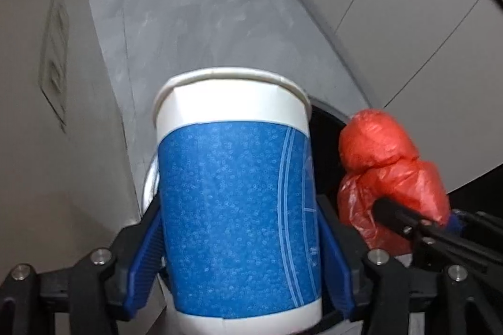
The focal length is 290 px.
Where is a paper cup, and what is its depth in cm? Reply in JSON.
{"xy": [234, 149], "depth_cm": 9.1}
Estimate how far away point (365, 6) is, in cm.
105.4
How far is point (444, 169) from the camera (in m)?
0.871
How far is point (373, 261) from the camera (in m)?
0.074
